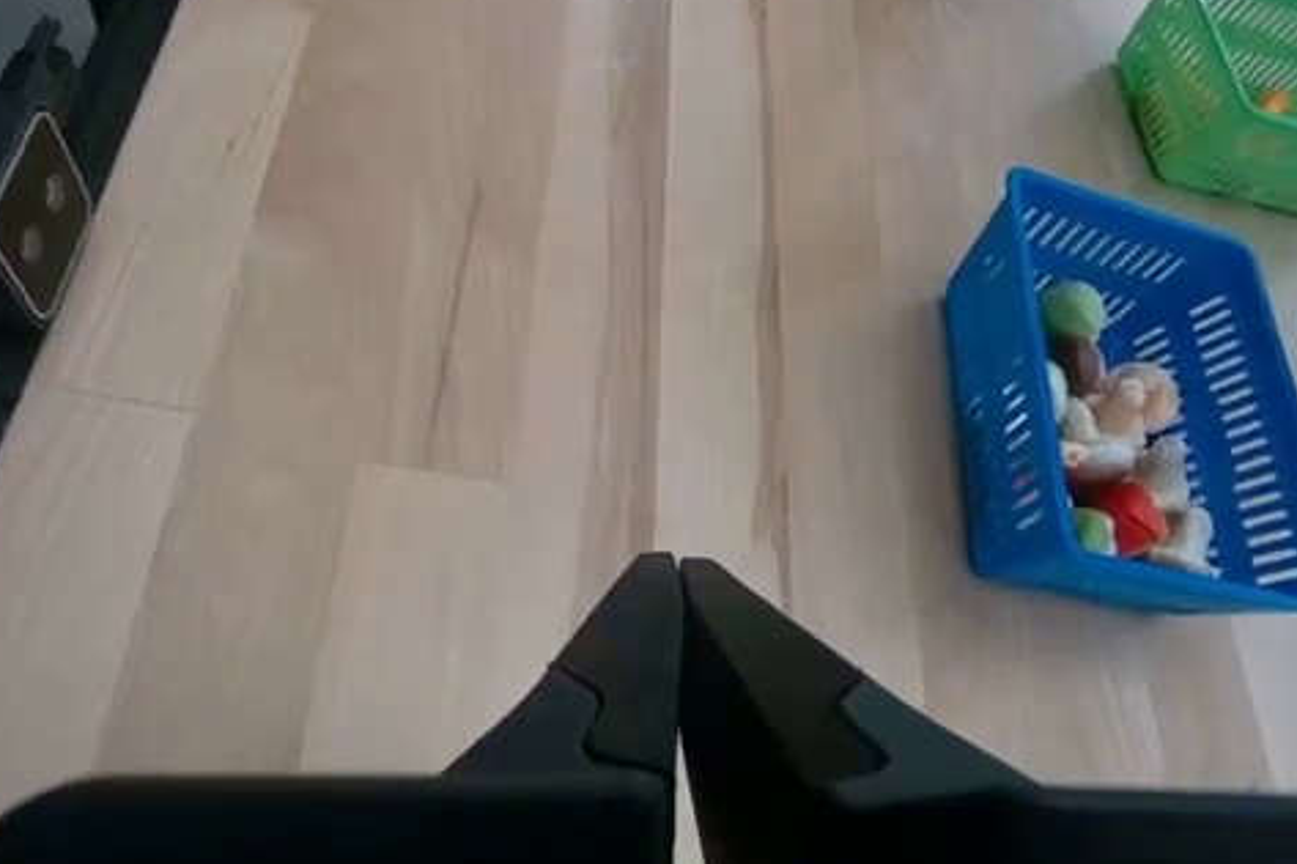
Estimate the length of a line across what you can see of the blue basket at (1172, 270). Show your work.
Physical span ≈ 11.7 cm
Edge pixels: (958, 419), (1293, 383)
Apparent span = sqrt((1293 - 958)^2 + (419 - 383)^2) = 337 px
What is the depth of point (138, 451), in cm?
24.5
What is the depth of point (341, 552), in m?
0.250
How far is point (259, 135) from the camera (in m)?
0.299
